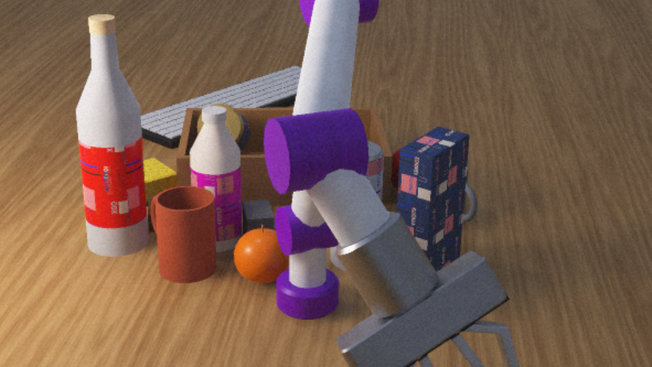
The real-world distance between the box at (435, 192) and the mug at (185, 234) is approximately 300 millimetres.
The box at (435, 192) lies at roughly 1131 millimetres from the camera.
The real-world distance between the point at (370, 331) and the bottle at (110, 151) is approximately 582 millimetres.
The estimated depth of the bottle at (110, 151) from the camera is 1189 millimetres.
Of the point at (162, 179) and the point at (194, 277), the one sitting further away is the point at (162, 179).
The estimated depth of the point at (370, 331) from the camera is 707 millimetres.
